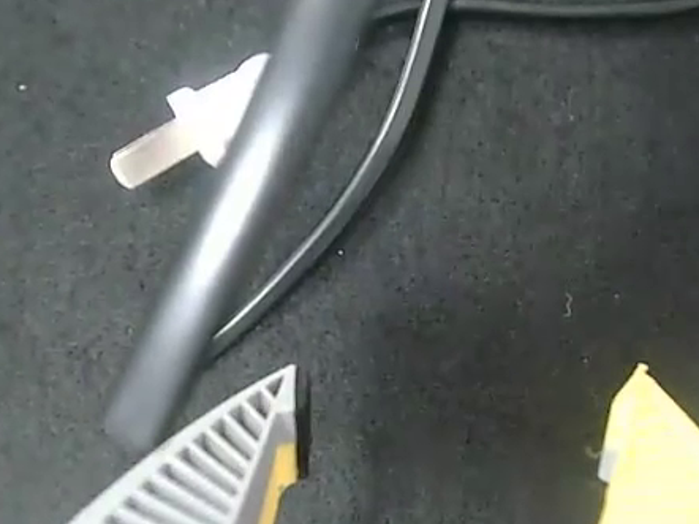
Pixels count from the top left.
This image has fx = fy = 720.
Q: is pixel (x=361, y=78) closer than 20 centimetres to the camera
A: Yes
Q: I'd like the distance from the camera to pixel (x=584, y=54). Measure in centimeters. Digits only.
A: 14.4
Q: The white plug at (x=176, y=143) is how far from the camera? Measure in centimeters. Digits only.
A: 13.1
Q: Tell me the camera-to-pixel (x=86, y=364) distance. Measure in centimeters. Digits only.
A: 15.0
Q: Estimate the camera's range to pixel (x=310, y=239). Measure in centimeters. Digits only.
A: 14.6
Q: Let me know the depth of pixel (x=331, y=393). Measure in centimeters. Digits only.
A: 14.7
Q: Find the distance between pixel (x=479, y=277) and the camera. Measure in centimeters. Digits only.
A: 14.6
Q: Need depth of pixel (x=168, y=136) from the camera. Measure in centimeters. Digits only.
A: 13.0
